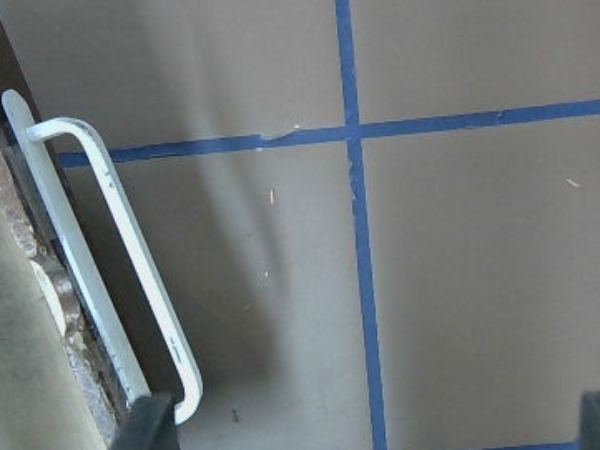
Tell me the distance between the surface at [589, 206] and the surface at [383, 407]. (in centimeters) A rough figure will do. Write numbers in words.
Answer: twenty centimetres
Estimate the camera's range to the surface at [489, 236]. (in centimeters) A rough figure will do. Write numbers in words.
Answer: fifty-two centimetres
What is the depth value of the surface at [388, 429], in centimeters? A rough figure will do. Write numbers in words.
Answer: fifty-four centimetres
